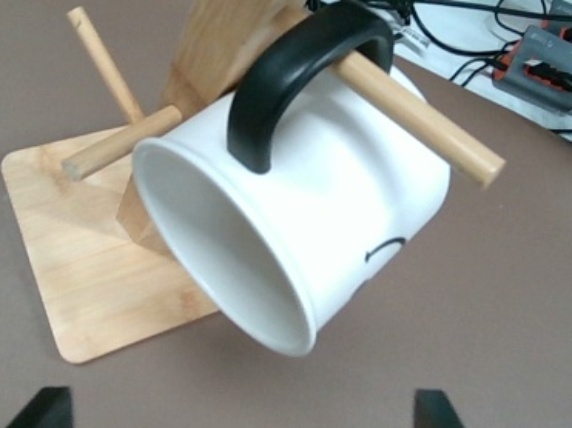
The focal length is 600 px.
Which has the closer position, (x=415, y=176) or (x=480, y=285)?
(x=415, y=176)

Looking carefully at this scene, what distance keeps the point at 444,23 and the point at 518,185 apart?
0.630 feet

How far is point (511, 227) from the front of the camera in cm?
58.6

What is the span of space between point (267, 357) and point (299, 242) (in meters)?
0.301

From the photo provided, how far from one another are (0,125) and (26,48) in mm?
70

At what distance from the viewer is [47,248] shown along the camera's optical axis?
427 mm

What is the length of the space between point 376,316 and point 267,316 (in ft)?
0.937

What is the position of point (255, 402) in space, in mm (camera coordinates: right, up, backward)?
(-23, -143, -457)

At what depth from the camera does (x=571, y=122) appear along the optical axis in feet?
2.181

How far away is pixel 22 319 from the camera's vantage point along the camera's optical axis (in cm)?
41.7

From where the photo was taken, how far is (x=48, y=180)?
0.440 metres

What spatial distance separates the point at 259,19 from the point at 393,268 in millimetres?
382

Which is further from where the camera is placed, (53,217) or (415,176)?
(53,217)

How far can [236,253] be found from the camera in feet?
0.836

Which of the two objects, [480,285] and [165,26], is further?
[480,285]

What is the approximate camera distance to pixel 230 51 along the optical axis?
0.653 feet

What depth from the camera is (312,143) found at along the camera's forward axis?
0.638 ft

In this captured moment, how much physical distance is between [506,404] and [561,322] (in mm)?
105

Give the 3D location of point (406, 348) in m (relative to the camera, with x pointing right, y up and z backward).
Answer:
(0.102, -0.115, -0.512)

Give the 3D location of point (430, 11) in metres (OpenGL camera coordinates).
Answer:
(0.157, 0.219, -0.639)

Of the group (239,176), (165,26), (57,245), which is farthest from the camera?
(165,26)

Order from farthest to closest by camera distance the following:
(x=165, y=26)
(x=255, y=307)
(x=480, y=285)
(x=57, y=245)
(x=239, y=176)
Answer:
(x=480, y=285) > (x=165, y=26) > (x=57, y=245) > (x=255, y=307) > (x=239, y=176)

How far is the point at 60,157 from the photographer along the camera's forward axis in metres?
0.448
